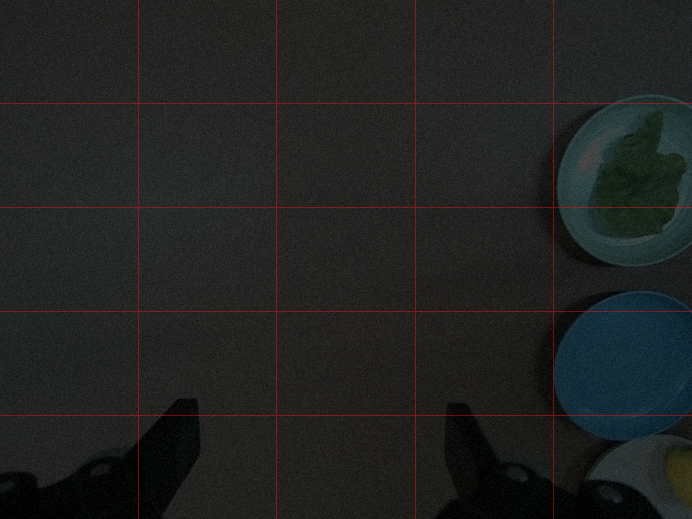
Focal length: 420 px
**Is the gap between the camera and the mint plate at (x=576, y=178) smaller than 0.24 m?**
No

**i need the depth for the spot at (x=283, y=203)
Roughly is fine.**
The estimated depth of the spot at (x=283, y=203) from the camera is 0.51 m.

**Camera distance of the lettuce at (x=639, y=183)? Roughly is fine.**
Along the camera's viewing axis, the lettuce at (x=639, y=183) is 0.49 m out.

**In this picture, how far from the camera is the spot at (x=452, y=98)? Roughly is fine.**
The distance from the camera to the spot at (x=452, y=98) is 0.50 m.

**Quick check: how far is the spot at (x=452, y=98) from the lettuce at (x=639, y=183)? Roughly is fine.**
The vector from the spot at (x=452, y=98) to the lettuce at (x=639, y=183) has a length of 0.24 m.

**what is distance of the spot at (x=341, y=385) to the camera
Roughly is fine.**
The spot at (x=341, y=385) sits 0.55 m from the camera.

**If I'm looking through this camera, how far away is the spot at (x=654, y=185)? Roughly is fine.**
The depth of the spot at (x=654, y=185) is 0.50 m.

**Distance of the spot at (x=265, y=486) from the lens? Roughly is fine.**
The z-distance from the camera to the spot at (x=265, y=486) is 0.56 m.

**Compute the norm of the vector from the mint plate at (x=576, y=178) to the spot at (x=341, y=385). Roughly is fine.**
The direct distance between the mint plate at (x=576, y=178) and the spot at (x=341, y=385) works out to 0.39 m.

